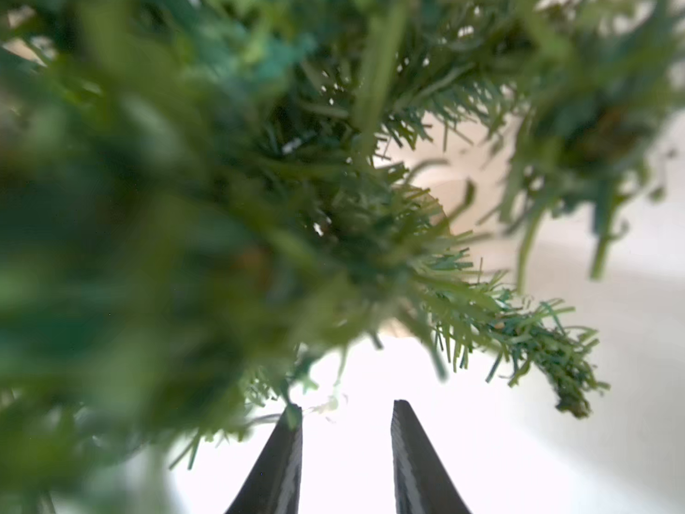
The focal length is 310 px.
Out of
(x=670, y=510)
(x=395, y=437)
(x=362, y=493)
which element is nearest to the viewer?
(x=395, y=437)

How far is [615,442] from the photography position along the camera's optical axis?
0.527ft

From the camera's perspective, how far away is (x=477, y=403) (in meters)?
0.19

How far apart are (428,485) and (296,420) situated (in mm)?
39

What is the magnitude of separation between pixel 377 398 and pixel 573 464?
0.11 m

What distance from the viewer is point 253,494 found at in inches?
2.52

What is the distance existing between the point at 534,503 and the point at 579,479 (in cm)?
2.5

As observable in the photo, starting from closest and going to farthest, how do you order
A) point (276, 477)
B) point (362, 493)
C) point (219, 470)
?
point (276, 477) < point (362, 493) < point (219, 470)

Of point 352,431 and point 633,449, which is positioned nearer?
point 633,449

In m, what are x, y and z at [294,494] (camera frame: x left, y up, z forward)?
(0.013, -0.061, 0.088)

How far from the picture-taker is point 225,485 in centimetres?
25.3

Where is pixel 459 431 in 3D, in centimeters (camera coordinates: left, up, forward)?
(-7.1, -9.8, 19.3)

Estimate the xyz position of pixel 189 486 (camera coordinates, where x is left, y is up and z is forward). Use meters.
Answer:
(0.130, -0.181, 0.268)

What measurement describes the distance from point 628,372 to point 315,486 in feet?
0.66

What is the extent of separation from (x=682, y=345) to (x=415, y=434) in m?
0.17

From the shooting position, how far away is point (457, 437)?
0.631 ft

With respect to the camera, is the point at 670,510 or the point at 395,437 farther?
the point at 670,510

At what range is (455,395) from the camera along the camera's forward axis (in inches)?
7.89

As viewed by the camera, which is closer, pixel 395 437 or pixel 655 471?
pixel 395 437

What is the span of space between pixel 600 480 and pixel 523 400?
4.3cm

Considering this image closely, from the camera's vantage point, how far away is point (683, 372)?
15.8 centimetres

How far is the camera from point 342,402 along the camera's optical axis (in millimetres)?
232

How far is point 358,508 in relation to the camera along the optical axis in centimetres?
20.3
